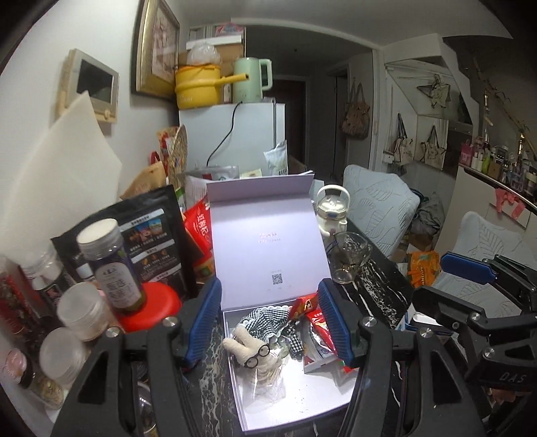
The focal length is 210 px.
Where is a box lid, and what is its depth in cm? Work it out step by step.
Position in the image: (267, 241)
Opposite edges: (258, 177), (277, 301)
Apparent span = sqrt((277 - 258)^2 + (301 - 177)^2) = 125 px
Real span ≈ 24.5 cm
Distance = focal length * real span / apparent span = 210 * 24.5 / 125 = 41.2 cm
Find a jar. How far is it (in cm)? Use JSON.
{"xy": [101, 243], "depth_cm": 16.7}
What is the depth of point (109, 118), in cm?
34.8
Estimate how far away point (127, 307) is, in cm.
20.6
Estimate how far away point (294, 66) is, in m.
2.479
